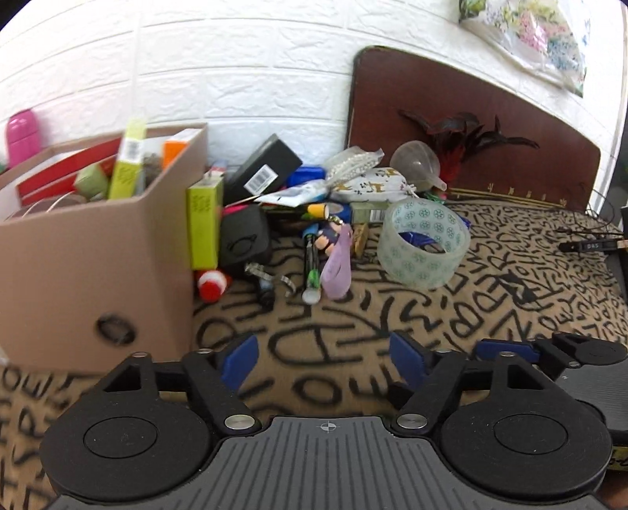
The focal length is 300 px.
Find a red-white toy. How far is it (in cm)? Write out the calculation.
Location: (212, 284)
Endpoints: (200, 298), (222, 272)
Apparent size = sqrt((222 - 200)**2 + (298 - 272)**2) = 34 px
True size ~ 2.7 cm
Distance from the camera = focal length * true size / apparent size = 300 * 2.7 / 34 = 23.8 cm
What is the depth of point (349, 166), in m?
0.372
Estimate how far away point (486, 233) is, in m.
0.407
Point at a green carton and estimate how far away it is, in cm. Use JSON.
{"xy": [204, 223], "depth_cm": 21.2}
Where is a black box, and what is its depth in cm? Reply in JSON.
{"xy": [266, 166], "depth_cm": 33.0}
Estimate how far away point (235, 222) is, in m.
0.277
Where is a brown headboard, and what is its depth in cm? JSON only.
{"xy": [472, 95], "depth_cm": 41.7}
